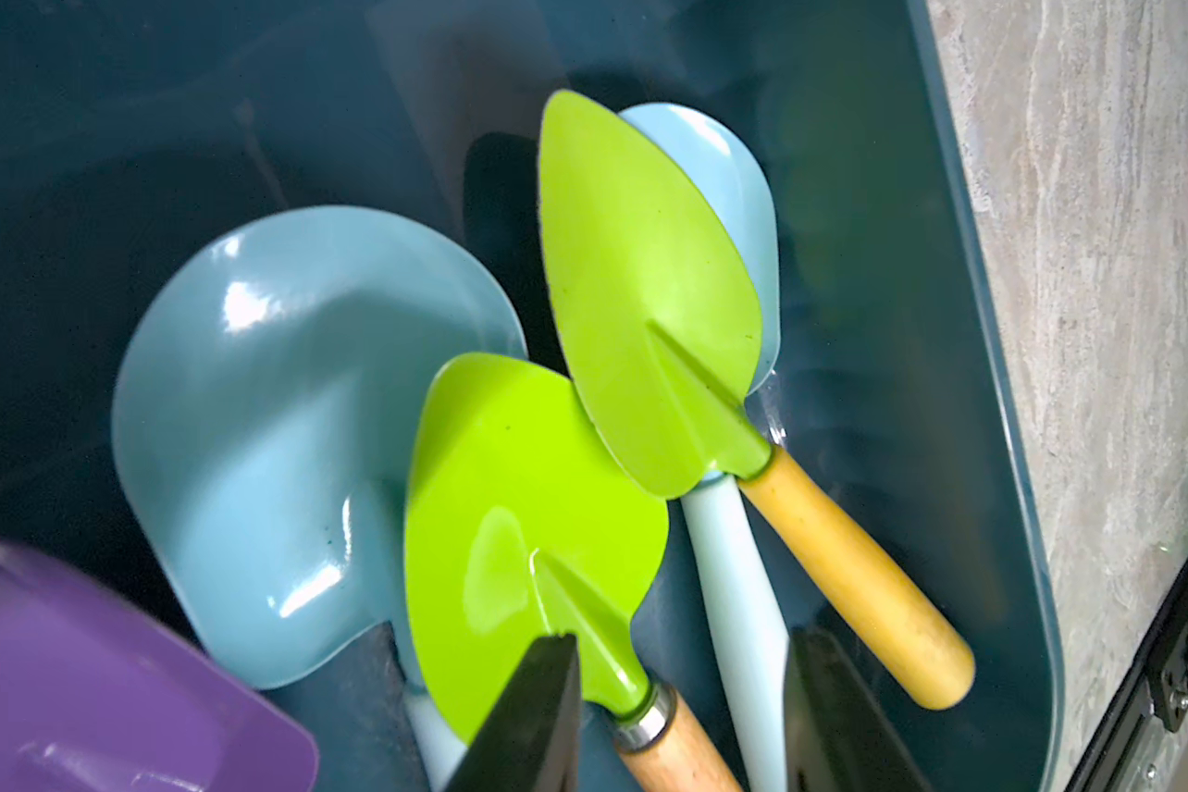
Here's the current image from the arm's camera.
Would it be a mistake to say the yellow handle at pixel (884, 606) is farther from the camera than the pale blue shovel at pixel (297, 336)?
no
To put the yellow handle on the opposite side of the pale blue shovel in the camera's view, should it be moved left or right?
left
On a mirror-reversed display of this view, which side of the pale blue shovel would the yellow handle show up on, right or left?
left
